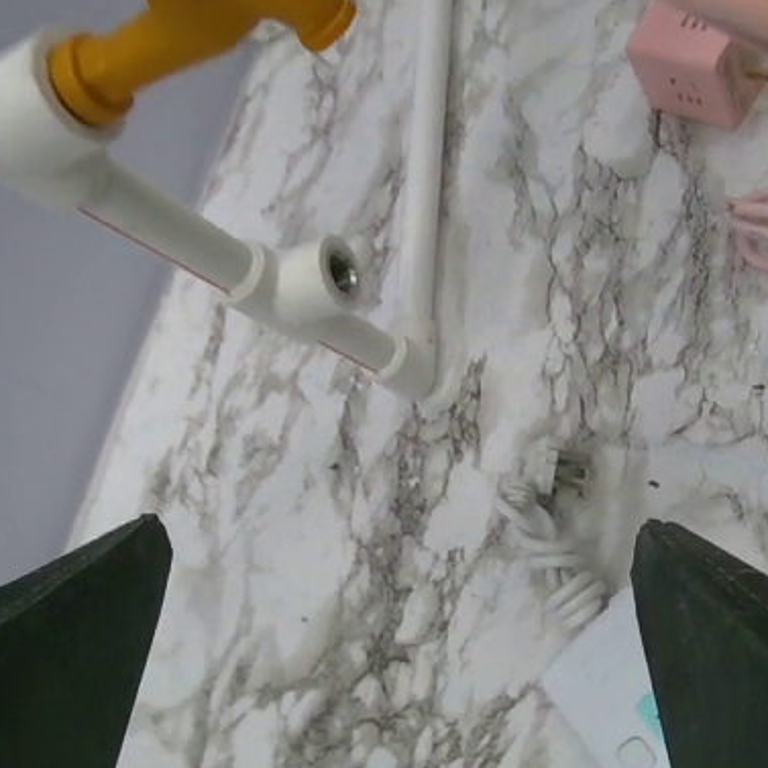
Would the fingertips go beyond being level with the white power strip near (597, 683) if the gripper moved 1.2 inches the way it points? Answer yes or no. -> no
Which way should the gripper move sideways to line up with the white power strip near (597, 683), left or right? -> right
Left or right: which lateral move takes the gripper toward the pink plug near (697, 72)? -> right
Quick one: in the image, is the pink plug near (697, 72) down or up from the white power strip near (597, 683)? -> up
